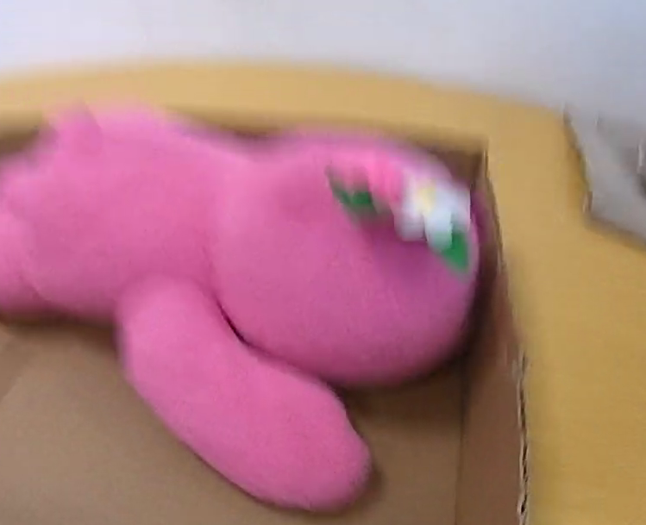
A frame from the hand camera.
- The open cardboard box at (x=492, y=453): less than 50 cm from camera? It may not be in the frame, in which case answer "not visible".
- yep
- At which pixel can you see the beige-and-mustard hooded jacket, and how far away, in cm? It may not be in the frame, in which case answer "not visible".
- not visible
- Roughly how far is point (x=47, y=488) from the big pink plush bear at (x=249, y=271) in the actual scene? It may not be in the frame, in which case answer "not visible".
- about 15 cm
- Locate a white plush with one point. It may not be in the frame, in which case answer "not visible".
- not visible
